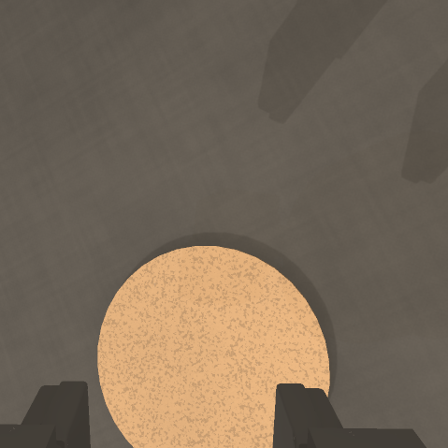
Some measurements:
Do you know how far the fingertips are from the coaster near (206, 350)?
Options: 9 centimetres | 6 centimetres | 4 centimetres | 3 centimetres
6 centimetres
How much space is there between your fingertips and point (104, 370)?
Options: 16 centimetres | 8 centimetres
8 centimetres
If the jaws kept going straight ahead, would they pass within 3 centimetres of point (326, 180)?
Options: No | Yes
No
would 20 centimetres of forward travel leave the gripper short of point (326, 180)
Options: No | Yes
No
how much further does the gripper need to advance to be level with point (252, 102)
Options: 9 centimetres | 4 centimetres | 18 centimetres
9 centimetres
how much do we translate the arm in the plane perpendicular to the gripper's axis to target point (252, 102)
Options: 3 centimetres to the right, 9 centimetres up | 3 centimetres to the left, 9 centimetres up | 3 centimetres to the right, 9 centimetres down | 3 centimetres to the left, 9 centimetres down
3 centimetres to the right, 9 centimetres up
